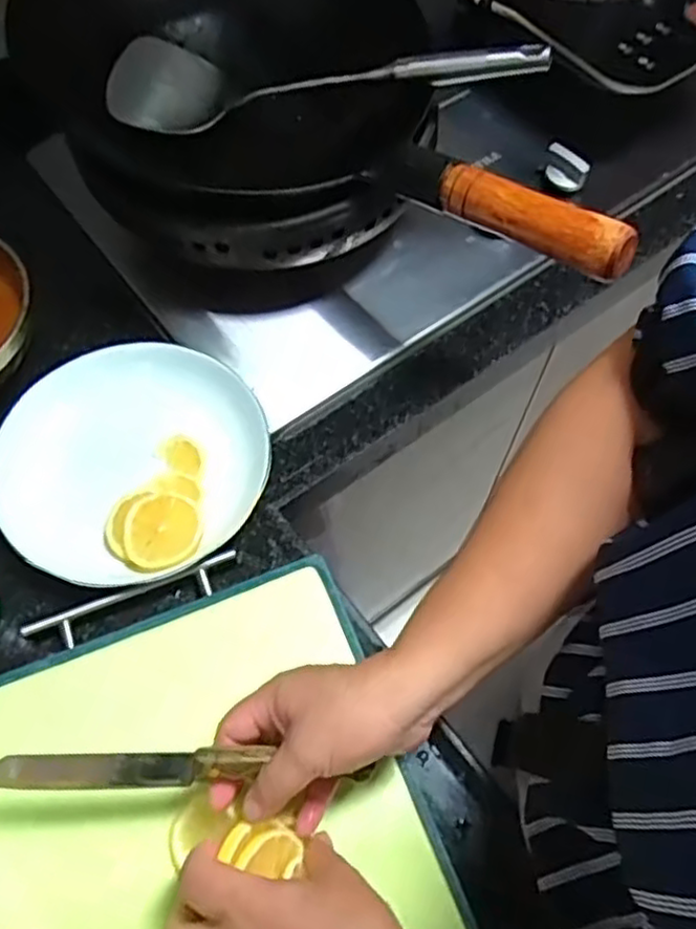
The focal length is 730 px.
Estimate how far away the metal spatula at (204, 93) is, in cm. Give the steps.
Edge pixels: (113, 62), (547, 71)
Actual span ~ 34.7 cm
Span in pixels = sqrt((547 - 113)**2 + (71 - 62)**2) = 434 px
Depth = focal length * actual span / span in pixels = 730 * 34.7 / 434 = 58.4 cm
